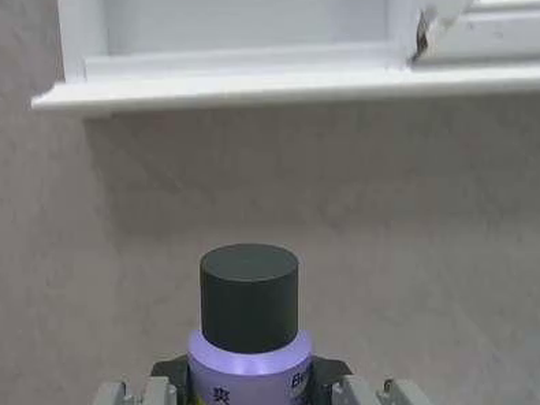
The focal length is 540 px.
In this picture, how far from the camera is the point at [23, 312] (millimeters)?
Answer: 562 mm
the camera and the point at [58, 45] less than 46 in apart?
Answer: yes
